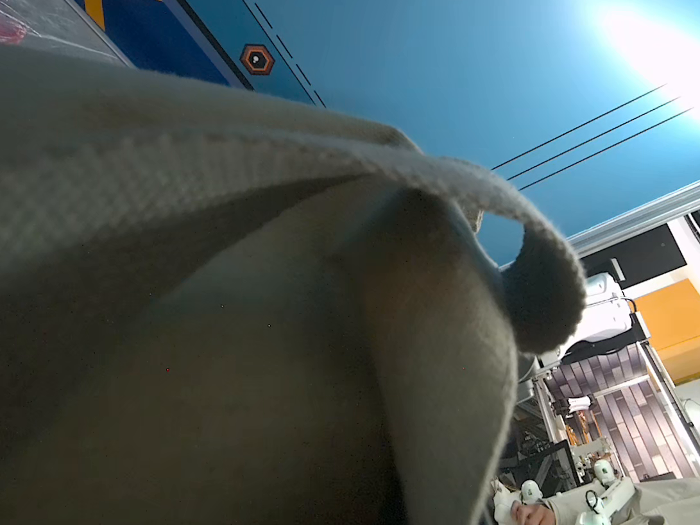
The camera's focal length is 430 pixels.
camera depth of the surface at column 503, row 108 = 0.663 metres
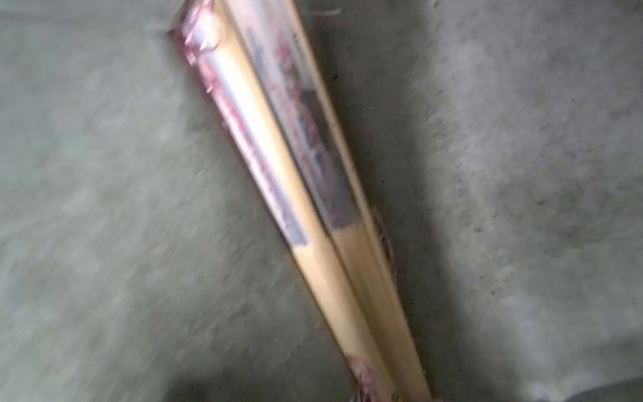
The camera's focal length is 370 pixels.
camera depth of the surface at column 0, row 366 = 0.080 metres
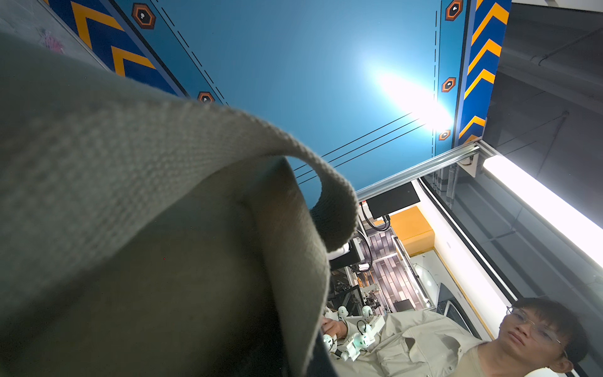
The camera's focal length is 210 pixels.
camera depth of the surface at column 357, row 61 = 0.577 metres
